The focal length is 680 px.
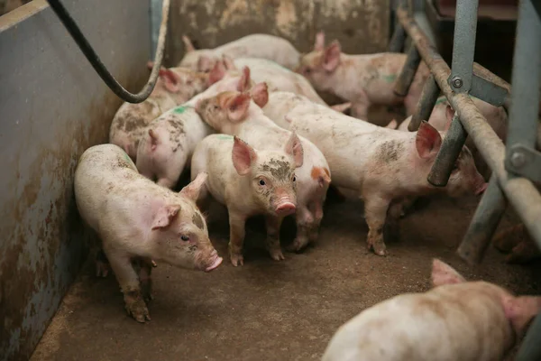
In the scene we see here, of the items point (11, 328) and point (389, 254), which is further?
point (389, 254)

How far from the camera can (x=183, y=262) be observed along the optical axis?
10.8ft

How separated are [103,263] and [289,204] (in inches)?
46.2

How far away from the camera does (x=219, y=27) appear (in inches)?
268

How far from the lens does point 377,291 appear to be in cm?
377

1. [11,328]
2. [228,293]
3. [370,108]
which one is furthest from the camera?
[370,108]

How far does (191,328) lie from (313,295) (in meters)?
0.71

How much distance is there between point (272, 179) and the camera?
3621mm

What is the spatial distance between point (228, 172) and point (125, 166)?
606 mm

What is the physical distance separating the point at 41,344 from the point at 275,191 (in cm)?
138

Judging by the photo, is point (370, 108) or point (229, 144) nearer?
point (229, 144)

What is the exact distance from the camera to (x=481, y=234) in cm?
301

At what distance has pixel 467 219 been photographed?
468 cm

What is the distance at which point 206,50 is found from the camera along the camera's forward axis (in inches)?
257

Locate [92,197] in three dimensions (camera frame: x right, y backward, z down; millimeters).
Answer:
(-922, -3514, 86)

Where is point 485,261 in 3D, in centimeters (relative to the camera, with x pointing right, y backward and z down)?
(130, -410, 49)

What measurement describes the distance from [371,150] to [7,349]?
231 centimetres

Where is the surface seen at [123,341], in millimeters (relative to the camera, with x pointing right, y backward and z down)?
(-717, -3322, 788)

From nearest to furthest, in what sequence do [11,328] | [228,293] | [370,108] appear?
[11,328] < [228,293] < [370,108]

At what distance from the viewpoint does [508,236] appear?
4164mm

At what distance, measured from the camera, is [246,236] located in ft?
14.8

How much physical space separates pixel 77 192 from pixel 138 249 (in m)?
0.57

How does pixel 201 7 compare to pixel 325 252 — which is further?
pixel 201 7
